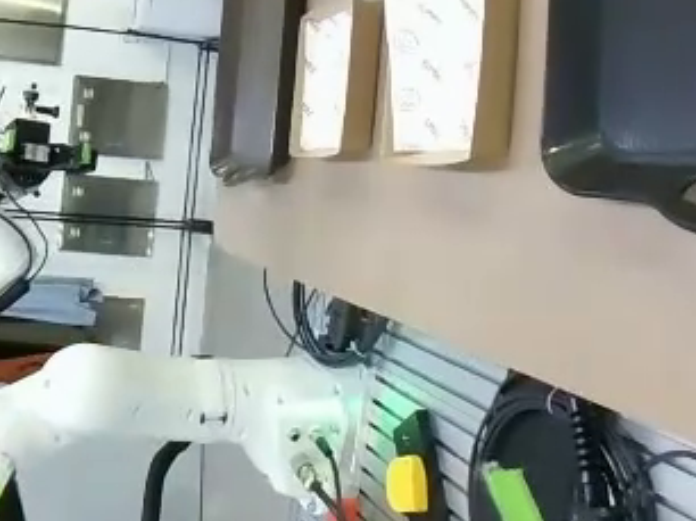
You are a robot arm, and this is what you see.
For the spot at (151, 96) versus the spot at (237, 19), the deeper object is the spot at (151, 96).
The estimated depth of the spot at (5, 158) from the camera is 985mm.
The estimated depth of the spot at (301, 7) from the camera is 885mm.
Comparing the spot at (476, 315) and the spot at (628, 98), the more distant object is the spot at (476, 315).
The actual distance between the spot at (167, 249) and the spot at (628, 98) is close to 4125mm.
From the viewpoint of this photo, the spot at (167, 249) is 4376mm away.
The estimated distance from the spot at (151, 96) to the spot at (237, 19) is 3331mm.
